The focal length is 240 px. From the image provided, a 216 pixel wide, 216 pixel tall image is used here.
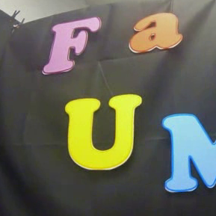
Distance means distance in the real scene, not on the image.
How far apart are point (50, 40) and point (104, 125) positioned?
565 mm

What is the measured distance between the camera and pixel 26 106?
1.041 metres

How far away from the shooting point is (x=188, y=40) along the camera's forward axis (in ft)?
2.893

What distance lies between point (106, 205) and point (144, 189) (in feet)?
0.524

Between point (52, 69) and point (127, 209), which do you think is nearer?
point (127, 209)

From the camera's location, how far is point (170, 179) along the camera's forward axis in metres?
0.756

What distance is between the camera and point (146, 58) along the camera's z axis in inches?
35.97

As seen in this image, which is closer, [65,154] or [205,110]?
[205,110]

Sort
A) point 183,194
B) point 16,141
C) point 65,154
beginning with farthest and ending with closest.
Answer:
point 16,141 > point 65,154 > point 183,194

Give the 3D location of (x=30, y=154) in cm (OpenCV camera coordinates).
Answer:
(-33.2, 18.9, 97.1)

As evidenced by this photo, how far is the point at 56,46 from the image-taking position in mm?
1082

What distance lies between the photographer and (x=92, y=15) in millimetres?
1080

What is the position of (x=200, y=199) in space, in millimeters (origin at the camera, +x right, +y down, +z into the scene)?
(288, 342, 704)

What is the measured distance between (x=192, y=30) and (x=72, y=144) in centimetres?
66.7

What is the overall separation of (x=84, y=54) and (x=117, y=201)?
2.173ft

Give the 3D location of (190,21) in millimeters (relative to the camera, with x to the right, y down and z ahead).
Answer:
(289, -412, 910)

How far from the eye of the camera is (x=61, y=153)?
92.2cm

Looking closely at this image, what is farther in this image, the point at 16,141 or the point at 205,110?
the point at 16,141

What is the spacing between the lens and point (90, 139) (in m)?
0.896

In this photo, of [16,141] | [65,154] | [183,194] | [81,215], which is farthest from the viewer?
[16,141]

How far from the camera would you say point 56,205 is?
88.1cm

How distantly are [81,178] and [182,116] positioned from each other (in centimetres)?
44.0

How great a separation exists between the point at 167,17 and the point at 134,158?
2.149 ft
